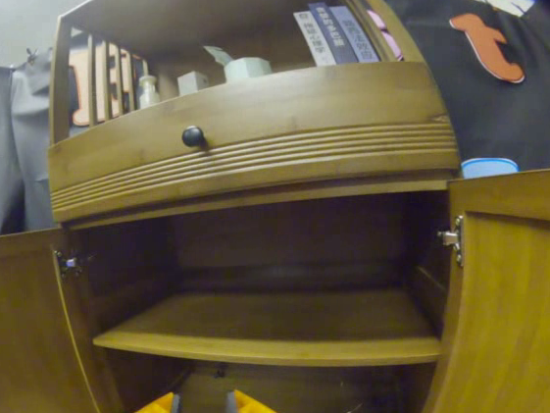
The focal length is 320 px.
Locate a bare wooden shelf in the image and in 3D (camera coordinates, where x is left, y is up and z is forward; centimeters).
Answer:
(278, 336), at (-1.2, -20.4, 40.8)

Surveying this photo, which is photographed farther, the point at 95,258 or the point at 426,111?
the point at 95,258

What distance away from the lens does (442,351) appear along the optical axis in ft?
0.922

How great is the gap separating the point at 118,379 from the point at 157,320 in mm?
156

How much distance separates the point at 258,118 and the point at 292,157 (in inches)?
2.41

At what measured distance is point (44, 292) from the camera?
0.346m

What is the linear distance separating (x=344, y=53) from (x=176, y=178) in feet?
1.384

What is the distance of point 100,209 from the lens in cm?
36.2

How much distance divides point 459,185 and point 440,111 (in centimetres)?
9.2

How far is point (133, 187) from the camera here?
1.152 feet

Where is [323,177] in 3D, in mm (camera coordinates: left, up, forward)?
(-47, 33, 307)

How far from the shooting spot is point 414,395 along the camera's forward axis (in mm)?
371

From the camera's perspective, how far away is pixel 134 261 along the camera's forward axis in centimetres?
55.9

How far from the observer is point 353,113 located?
0.996 feet

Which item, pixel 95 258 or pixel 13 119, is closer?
pixel 95 258

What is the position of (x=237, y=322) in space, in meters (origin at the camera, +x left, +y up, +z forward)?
(0.055, -0.209, 0.472)

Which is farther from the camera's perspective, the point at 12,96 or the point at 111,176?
the point at 12,96

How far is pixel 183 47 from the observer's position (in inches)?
30.82

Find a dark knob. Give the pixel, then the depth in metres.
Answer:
(192, 138), 0.325 metres
